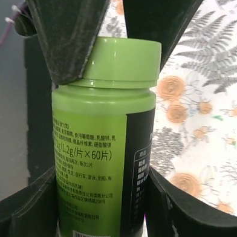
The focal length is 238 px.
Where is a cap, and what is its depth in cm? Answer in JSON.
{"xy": [120, 62], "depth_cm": 8.7}
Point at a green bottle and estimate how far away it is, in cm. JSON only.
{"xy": [98, 174], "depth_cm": 10.2}
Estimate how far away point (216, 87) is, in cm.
33.5
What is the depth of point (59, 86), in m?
0.100
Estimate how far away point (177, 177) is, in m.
0.324
